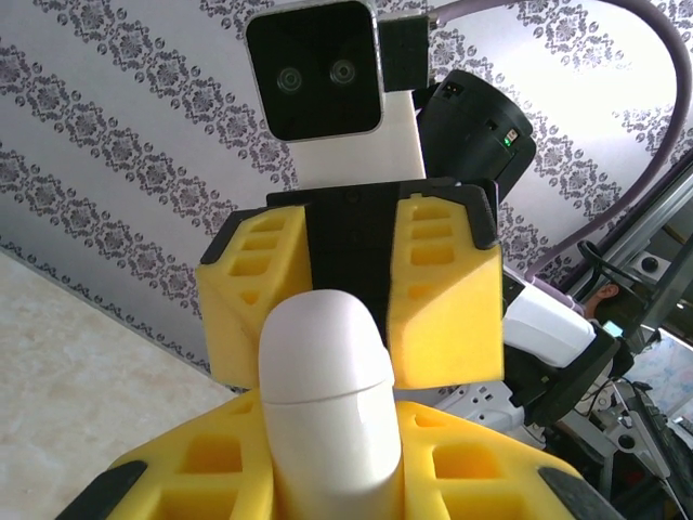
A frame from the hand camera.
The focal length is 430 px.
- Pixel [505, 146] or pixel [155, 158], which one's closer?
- Pixel [505, 146].
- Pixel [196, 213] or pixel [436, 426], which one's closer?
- Pixel [436, 426].
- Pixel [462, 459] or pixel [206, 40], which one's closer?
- Pixel [462, 459].
